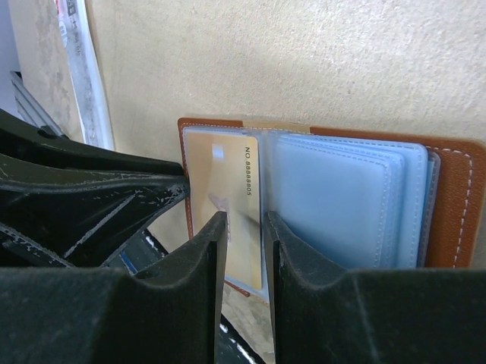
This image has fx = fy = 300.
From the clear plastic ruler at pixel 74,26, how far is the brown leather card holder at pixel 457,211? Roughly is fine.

32 cm.

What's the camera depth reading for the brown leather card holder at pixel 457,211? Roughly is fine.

9 cm.

